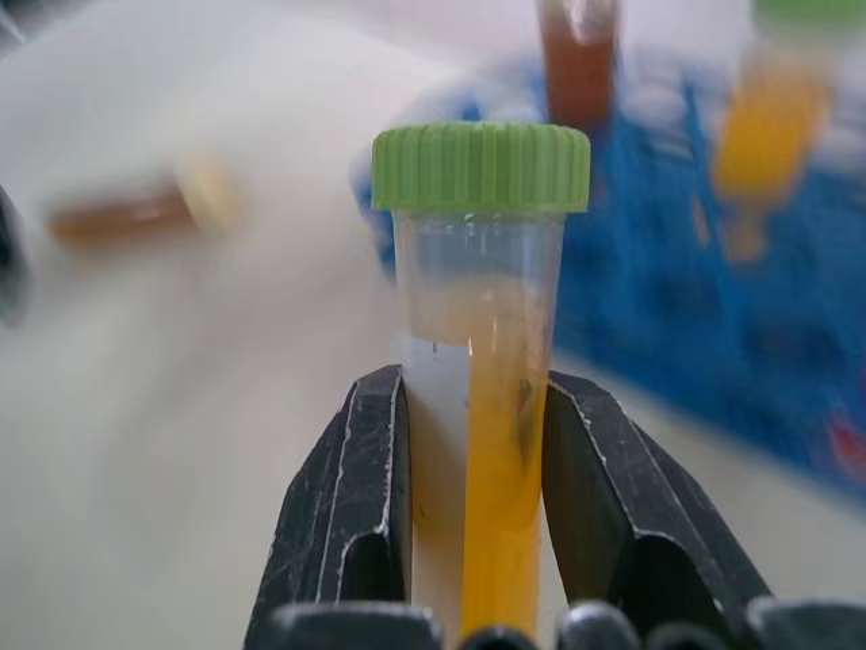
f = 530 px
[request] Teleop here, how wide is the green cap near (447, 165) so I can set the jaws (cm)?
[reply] about 1.2 cm
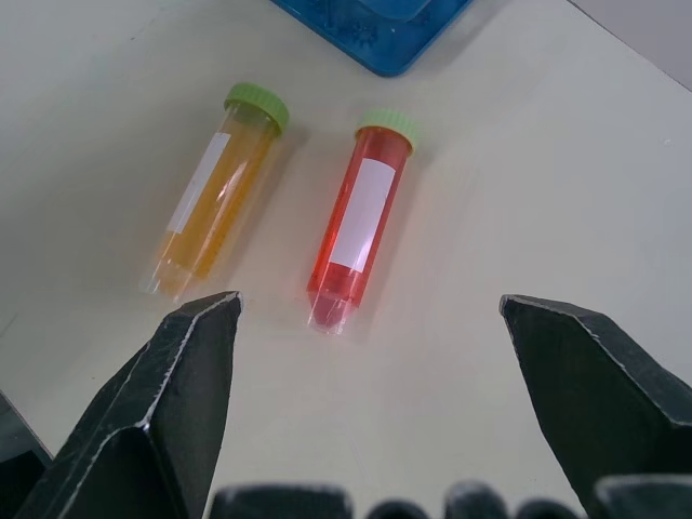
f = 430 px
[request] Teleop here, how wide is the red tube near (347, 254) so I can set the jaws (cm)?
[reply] about 2.6 cm
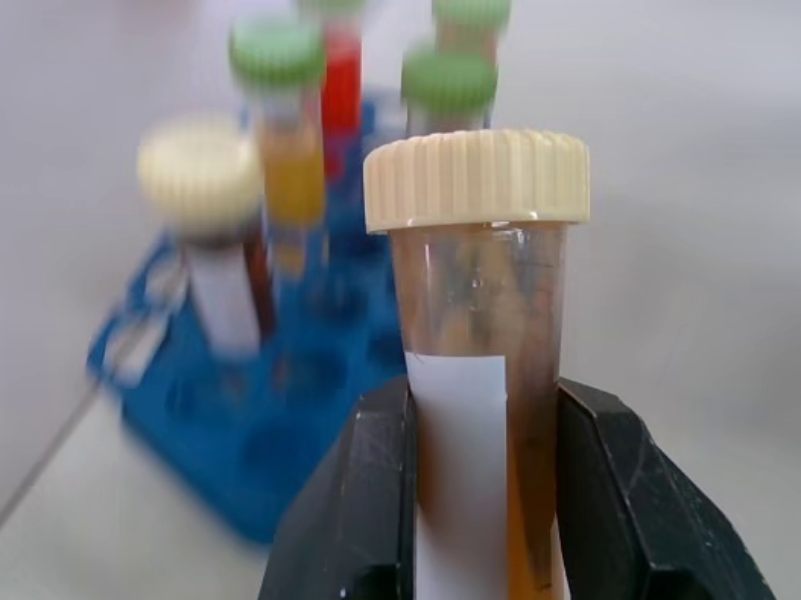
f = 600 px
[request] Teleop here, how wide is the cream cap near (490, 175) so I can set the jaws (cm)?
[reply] about 1.2 cm
